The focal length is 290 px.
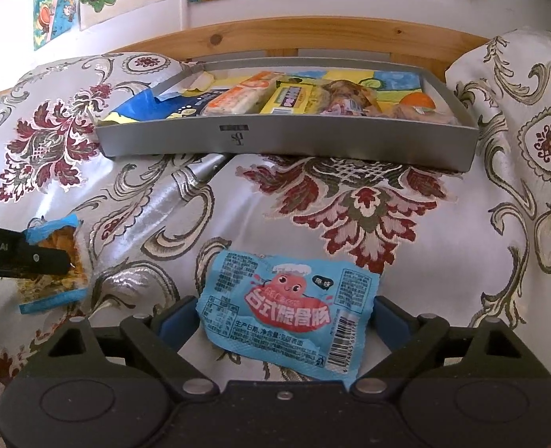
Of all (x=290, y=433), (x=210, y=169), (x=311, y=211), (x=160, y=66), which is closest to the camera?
(x=290, y=433)

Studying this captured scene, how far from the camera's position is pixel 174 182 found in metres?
0.21

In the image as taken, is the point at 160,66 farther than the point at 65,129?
Yes

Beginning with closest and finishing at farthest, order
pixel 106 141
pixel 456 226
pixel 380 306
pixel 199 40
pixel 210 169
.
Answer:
1. pixel 380 306
2. pixel 456 226
3. pixel 210 169
4. pixel 106 141
5. pixel 199 40

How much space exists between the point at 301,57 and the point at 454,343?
1.384 ft

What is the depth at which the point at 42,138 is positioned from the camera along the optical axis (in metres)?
0.26

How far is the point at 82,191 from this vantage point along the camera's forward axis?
0.26m

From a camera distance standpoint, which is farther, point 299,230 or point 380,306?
point 299,230

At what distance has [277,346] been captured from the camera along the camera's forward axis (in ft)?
0.45

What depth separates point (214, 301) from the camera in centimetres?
15.2

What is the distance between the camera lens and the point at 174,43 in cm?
41.4

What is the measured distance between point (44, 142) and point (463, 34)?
1.912ft

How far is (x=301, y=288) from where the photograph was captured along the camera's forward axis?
0.485 feet

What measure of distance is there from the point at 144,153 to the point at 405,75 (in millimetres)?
347

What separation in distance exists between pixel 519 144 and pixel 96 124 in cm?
42.9

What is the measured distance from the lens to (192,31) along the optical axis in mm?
400

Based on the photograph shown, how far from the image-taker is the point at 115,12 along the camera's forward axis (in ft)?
1.48

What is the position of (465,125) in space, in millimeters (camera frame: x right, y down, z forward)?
(147, -78, 187)

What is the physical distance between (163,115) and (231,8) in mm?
276

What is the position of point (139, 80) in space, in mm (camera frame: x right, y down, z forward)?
(-185, -195, 335)

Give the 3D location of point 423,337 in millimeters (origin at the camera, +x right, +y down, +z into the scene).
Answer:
(43, 33, 74)

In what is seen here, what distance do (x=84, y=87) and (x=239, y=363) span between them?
1.286 feet

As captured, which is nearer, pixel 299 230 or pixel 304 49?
pixel 299 230
